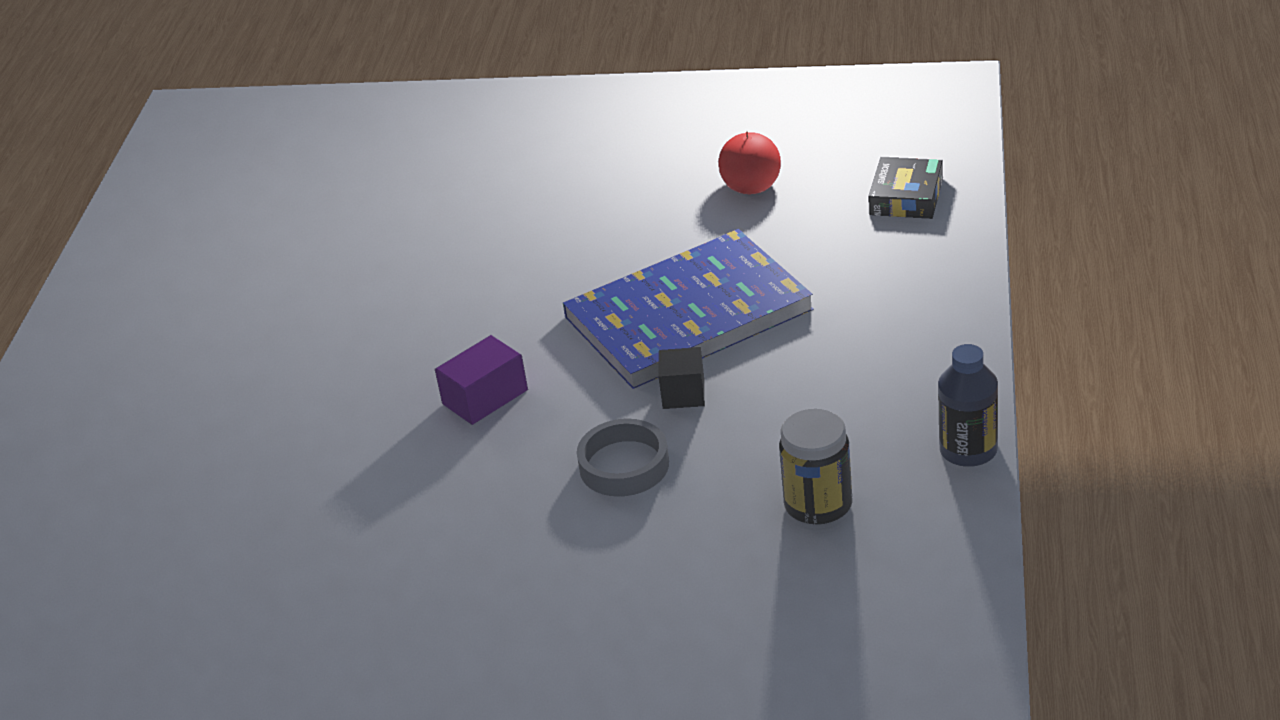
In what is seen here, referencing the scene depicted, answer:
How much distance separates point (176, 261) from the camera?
244.9cm

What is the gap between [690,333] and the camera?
2.20 meters

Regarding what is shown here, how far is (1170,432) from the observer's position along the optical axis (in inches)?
128.76

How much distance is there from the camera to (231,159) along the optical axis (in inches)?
103.09

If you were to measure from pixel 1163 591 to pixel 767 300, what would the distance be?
107.9 cm

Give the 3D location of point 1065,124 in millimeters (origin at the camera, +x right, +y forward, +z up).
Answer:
(836, 4001, 462)

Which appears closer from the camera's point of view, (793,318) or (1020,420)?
(793,318)

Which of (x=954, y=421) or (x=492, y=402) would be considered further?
(x=492, y=402)

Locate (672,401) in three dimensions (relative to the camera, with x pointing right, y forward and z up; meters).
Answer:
(0.034, 2.128, -0.043)

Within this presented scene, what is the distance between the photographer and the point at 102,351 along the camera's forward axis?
91.41 inches

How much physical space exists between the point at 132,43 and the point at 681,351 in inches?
114.30

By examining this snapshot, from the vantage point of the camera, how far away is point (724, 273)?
7.463 ft

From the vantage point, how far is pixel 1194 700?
2.83m

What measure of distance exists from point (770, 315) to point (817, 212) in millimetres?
222

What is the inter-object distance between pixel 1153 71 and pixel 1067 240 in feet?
2.01

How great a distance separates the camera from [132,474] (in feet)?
7.04

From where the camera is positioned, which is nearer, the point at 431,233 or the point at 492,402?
the point at 492,402
